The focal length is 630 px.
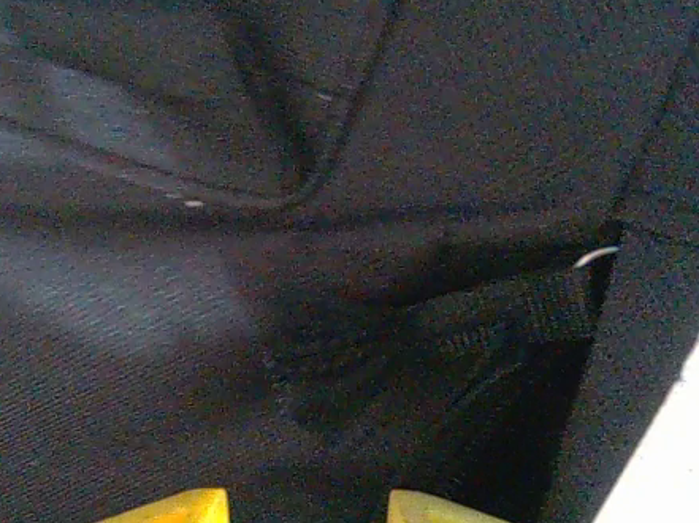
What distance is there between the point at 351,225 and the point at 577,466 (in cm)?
5.3

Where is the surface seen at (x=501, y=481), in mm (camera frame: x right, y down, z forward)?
(26, 38, 108)

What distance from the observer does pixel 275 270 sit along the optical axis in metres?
0.10

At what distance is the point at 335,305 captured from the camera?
0.11 metres

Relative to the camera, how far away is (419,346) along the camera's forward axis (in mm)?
106

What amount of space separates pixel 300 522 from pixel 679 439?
0.291 feet

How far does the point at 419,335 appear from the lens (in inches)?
4.16

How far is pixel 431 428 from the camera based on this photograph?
10.7 centimetres

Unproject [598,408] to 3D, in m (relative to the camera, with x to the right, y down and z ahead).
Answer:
(0.039, 0.023, 0.099)

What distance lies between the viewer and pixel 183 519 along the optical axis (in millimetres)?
77

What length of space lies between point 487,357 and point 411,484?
0.085 ft

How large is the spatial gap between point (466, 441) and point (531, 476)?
13 millimetres

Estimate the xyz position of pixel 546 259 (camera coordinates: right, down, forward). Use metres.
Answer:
(0.032, 0.000, 0.104)

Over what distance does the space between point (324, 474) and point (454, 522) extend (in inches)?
1.40

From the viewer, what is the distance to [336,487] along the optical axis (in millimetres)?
109

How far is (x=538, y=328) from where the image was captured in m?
0.10

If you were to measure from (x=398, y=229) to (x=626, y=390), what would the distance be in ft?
0.14

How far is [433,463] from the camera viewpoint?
0.353ft
